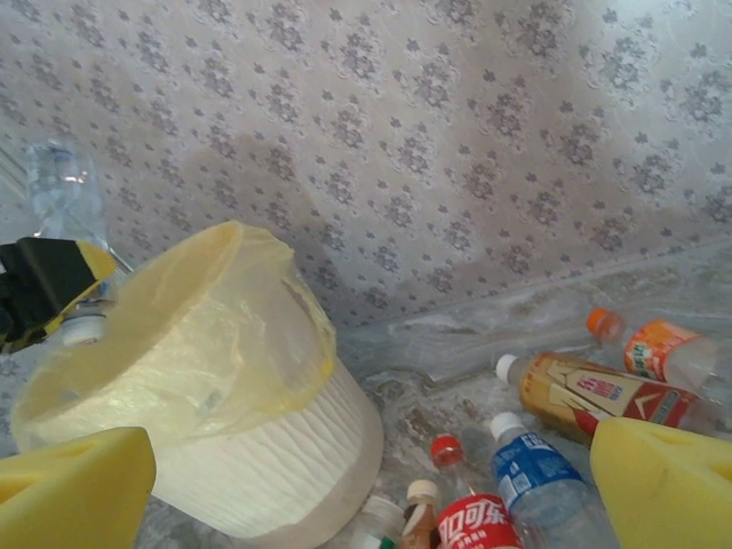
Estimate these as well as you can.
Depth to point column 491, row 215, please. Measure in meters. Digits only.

0.574

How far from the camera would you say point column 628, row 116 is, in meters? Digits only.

0.456

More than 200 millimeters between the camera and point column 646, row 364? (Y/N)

Y

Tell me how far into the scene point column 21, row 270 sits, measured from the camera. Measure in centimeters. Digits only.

31.5

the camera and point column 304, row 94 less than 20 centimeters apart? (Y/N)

N

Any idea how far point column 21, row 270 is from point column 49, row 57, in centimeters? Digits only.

43.9

